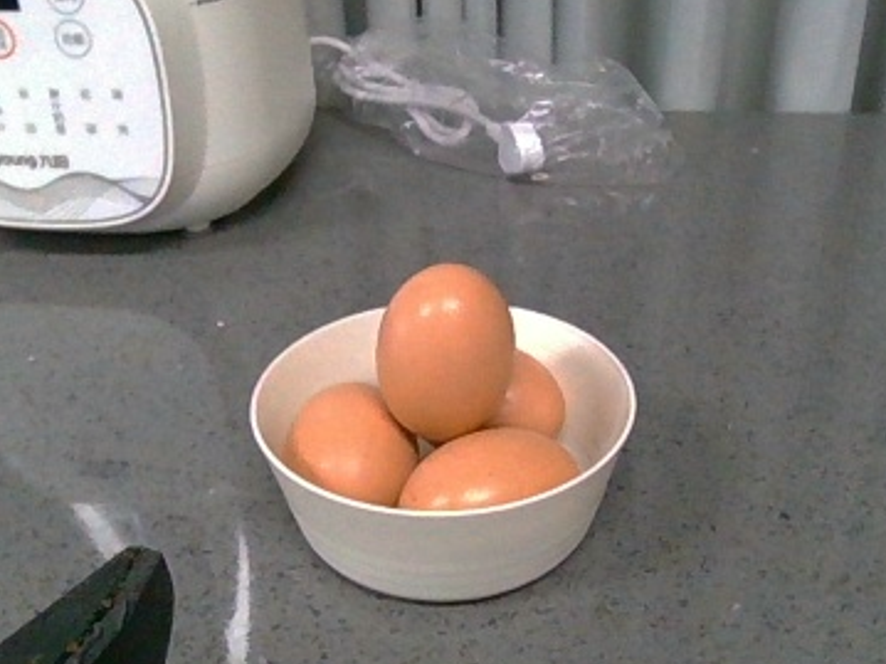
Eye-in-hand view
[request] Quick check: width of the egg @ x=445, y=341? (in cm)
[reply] 4.1 centimetres.
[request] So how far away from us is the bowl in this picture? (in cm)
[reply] 27.7 centimetres.
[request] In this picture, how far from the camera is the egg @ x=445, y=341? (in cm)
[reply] 28.6 centimetres.
